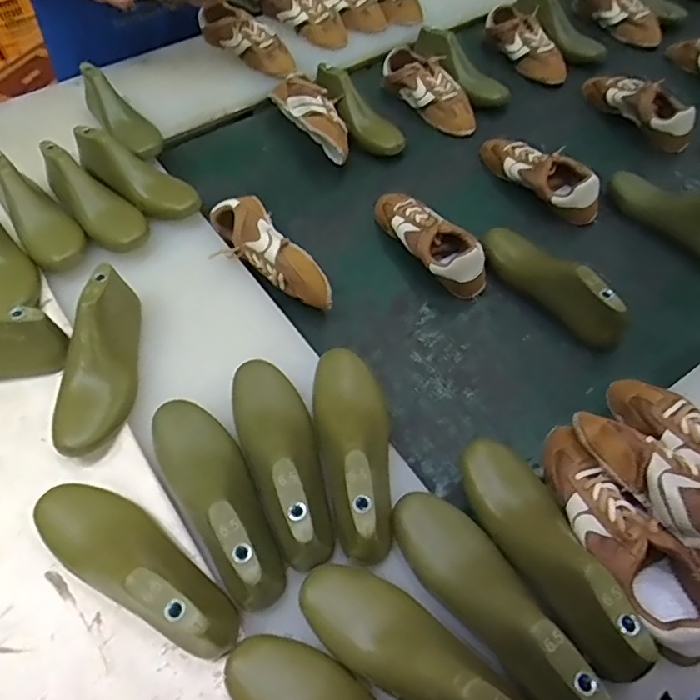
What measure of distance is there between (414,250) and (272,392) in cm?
32.5

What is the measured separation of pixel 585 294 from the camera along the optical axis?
2.344 ft

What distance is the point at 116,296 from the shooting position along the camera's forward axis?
670mm

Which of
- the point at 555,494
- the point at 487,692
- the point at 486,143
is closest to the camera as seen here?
the point at 487,692

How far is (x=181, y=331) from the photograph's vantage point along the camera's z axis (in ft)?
2.319

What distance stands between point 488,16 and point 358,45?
11.31 inches

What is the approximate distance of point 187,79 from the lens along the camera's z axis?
3.456 ft

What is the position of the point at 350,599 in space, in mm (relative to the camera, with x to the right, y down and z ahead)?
(0, 225, 499)

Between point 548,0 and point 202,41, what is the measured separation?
0.736 m

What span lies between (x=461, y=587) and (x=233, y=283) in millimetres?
473

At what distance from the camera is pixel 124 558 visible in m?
0.483

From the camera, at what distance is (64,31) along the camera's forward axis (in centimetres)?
109.1

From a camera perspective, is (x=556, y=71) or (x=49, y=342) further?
(x=556, y=71)

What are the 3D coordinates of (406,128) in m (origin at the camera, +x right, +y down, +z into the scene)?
(0.103, -0.405, 1.013)

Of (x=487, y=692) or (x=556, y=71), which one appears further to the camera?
(x=556, y=71)

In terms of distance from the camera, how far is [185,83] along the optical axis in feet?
3.449

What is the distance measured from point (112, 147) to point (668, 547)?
2.777ft

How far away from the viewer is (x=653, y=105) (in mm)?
1002

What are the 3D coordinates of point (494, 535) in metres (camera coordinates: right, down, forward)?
(0.143, 0.183, 0.546)

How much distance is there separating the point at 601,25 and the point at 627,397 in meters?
1.092

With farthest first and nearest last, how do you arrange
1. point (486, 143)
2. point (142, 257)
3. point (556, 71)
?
1. point (556, 71)
2. point (486, 143)
3. point (142, 257)

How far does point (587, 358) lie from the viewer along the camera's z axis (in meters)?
0.751
